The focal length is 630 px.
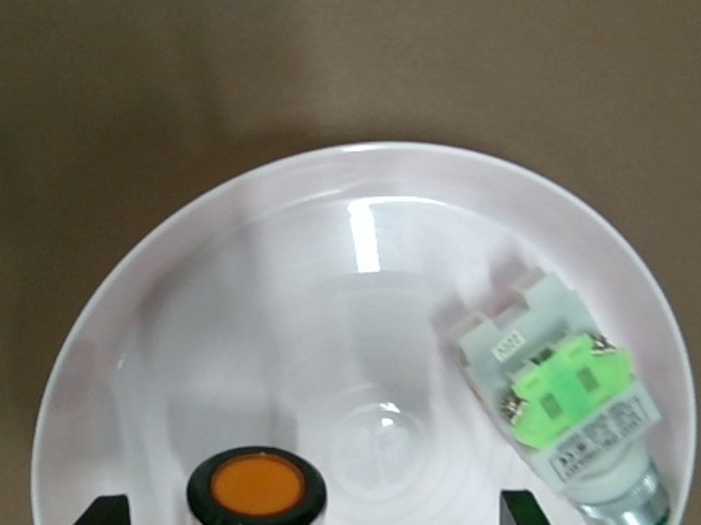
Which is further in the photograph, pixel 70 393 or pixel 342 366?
pixel 342 366

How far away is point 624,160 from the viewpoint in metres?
0.18

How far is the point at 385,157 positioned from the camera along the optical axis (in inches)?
6.22

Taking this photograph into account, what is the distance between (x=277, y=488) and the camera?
0.505 feet

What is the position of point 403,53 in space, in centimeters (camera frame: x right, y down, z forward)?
(1.4, -5.6, 16.8)

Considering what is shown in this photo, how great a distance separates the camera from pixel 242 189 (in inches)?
6.04

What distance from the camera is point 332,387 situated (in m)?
0.18

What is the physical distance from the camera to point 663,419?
18.5 cm

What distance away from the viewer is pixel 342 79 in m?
0.17

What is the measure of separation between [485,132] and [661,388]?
0.09 metres

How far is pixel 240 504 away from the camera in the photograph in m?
0.15

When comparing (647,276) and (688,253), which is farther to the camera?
(688,253)

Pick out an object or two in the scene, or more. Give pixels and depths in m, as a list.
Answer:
- green-and-grey switch [564, 405]: 0.161 m
- orange switch [257, 508]: 0.147 m
- pink plate [321, 258]: 0.171 m

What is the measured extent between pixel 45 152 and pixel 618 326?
16.3 cm

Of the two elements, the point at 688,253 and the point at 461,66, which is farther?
the point at 688,253

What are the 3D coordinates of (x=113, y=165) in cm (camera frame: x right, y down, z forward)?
(-6.1, -2.5, 16.2)

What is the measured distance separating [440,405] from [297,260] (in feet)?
0.20

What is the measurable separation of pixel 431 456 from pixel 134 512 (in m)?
0.09
